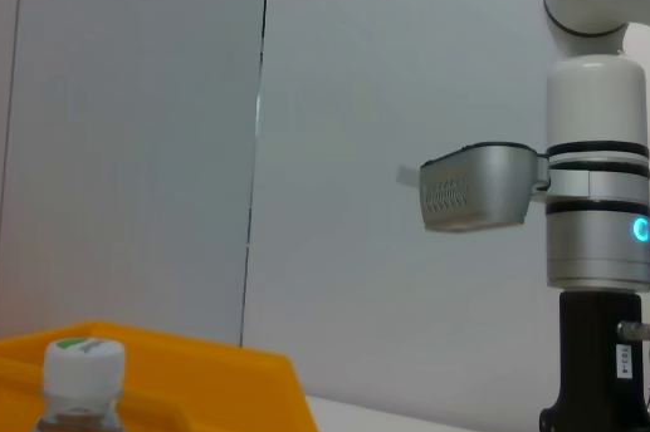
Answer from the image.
For a two-finger grasp, how wide is the bottle cap at (82, 368) in mm? Digits only.

30

the depth at the bottle cap at (82, 368) in mm? Digits only.

298

